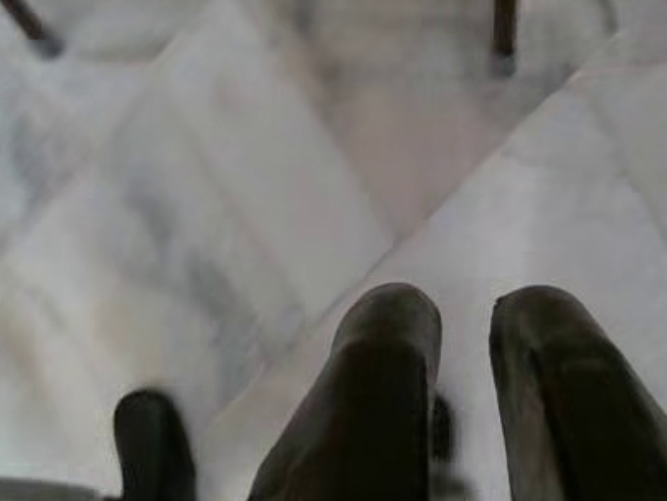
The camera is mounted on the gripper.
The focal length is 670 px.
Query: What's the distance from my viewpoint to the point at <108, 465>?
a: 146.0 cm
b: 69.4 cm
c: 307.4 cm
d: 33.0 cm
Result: b
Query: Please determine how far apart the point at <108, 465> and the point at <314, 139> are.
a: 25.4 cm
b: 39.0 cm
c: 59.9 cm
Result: b
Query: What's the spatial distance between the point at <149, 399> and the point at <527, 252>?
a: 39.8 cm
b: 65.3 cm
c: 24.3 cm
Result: a
